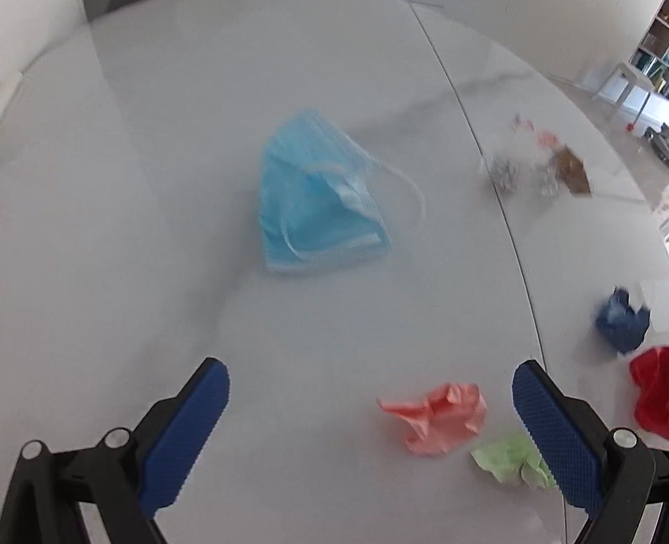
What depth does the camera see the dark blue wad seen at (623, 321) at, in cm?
19.1 centimetres from the camera.
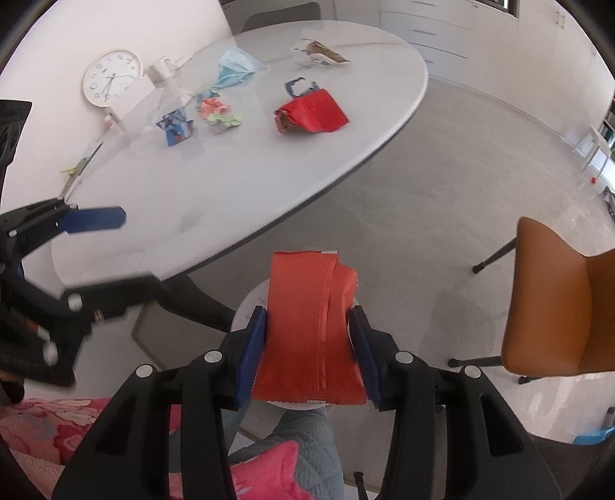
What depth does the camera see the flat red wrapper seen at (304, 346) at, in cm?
10.0 centimetres from the camera.
